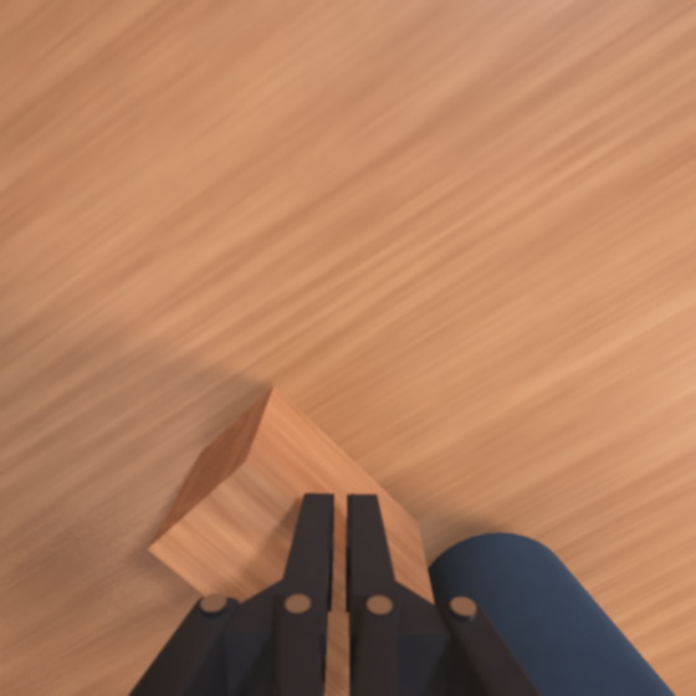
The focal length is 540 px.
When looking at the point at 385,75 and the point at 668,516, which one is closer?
the point at 385,75

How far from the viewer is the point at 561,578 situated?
183mm

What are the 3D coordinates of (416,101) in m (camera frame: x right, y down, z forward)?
(0.021, -0.075, 0.165)

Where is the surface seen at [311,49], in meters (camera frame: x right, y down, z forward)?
(-0.011, -0.089, 0.161)

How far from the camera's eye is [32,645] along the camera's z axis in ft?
0.74

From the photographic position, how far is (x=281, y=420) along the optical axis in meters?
0.17

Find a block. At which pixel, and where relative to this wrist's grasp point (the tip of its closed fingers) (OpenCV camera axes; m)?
(259,511), offset (-0.021, -0.003, 0.002)

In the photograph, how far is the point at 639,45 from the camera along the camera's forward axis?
161mm

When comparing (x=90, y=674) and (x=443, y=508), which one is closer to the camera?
(x=443, y=508)

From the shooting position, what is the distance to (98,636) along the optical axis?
22.3 cm

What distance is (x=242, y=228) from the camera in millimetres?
176

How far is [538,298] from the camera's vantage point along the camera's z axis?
0.599 feet

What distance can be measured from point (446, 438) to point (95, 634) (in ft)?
0.54

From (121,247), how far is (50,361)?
4.9 cm

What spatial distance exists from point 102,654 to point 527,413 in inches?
7.82

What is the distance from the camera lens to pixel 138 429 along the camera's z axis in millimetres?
197

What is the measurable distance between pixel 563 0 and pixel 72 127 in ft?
0.49
